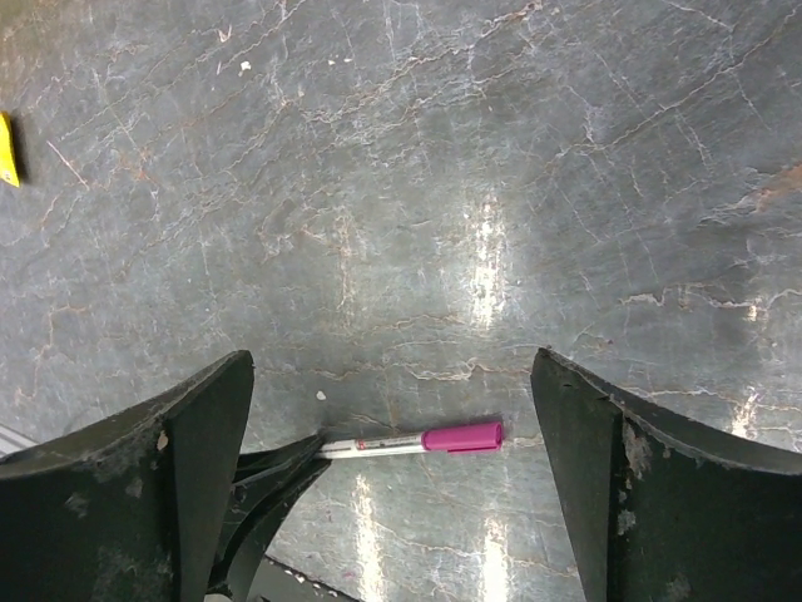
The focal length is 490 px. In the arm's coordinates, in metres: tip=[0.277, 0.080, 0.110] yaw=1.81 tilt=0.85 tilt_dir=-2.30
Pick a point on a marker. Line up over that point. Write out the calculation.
Marker: at (414, 439)
Spot straight below the gripper: (506, 300)
Gap right in the picture ≈ -0.049 m
Gap up in the picture ≈ -0.084 m
Picture right, in the arm's axes = (cos(yaw), sin(yaw)) = (cos(1.81), sin(1.81)) = (-0.237, 0.972)
Picture up, in the arm's axes = (-sin(yaw), cos(yaw)) = (-0.972, -0.237)
Move = gap right × picture right + gap up × picture up = -0.049 × (-0.237, 0.972) + (-0.084) × (-0.972, -0.237) = (0.093, -0.028) m
New position = tip + move = (0.277, 0.080) + (0.093, -0.028) = (0.370, 0.052) m
Length of the move = √(0.093² + (-0.028)²) = 0.097 m
Lined up before moving (within 0.02 m)? 0.097 ≥ 0.02, so no
